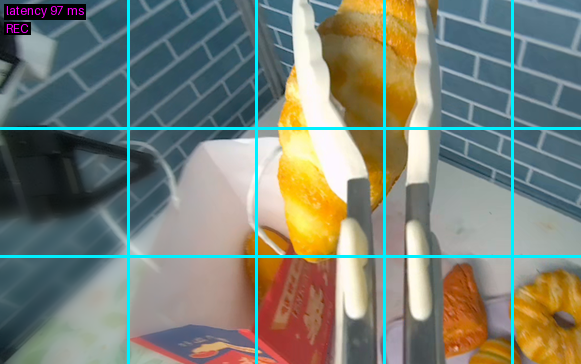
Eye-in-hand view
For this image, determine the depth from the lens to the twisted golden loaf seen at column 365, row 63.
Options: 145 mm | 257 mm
145 mm
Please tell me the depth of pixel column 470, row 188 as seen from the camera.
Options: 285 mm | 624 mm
624 mm
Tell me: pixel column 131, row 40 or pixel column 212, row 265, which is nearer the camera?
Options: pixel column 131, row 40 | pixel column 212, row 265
pixel column 212, row 265
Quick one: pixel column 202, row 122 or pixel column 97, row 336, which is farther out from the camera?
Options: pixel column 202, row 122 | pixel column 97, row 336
pixel column 202, row 122
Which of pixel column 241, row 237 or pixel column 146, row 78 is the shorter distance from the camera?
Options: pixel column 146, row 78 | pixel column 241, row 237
pixel column 241, row 237
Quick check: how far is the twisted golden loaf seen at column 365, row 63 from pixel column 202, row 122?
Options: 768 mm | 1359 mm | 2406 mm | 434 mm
768 mm
